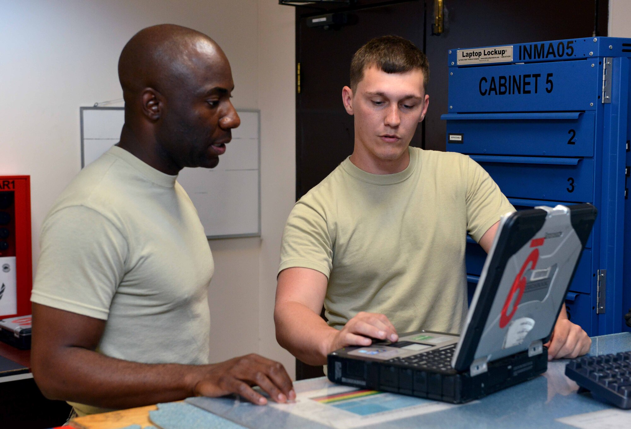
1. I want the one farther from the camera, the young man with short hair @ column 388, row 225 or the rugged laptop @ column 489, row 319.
young man with short hair
